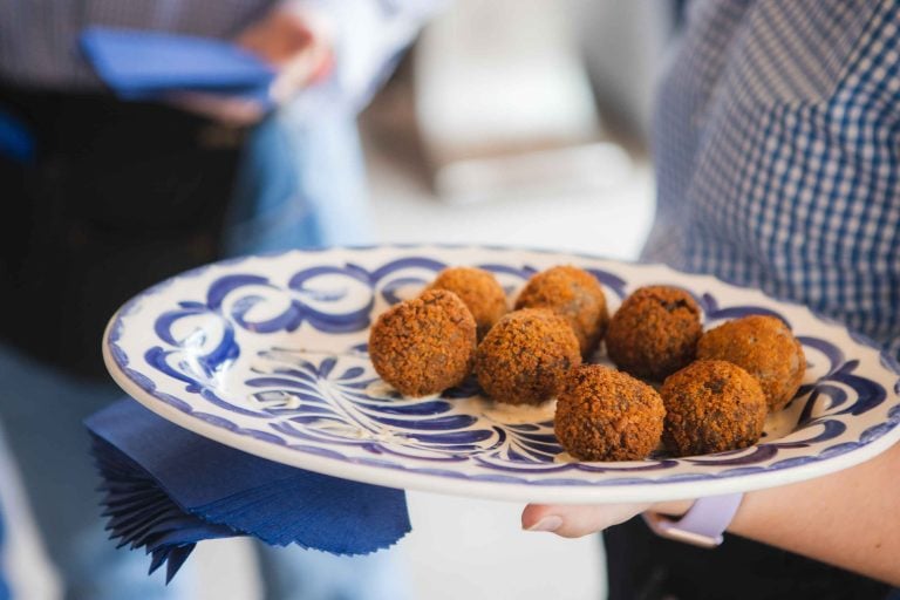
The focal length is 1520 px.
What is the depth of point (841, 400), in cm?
62.6
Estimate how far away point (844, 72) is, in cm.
71.4
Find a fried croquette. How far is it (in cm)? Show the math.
Position in the image: (607, 415)
Opposite edges: (557, 401), (661, 430)
Size in pixels = sqrt((661 - 557)^2 + (430 - 401)^2) = 108 px
Real size: about 4.3 cm
Depth = focal length * real size / size in pixels = 1520 * 4.3 / 108 = 60.5 cm
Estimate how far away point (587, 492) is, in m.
0.541
